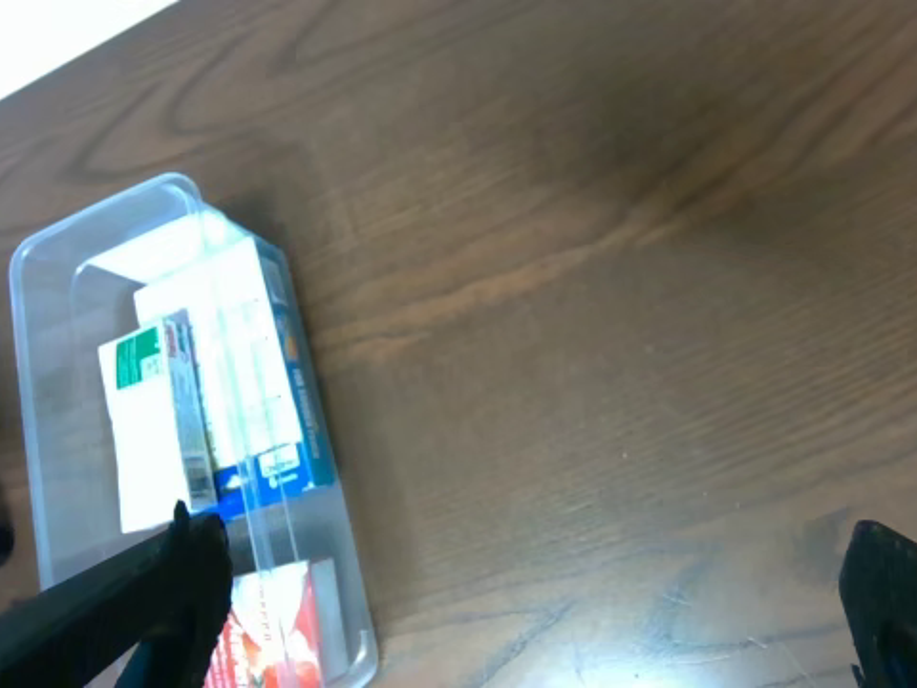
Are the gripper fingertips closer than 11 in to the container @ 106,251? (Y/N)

N

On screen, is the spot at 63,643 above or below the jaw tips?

below

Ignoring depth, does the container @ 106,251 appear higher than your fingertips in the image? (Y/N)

Y

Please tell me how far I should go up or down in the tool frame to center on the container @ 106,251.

down by 1.5 in

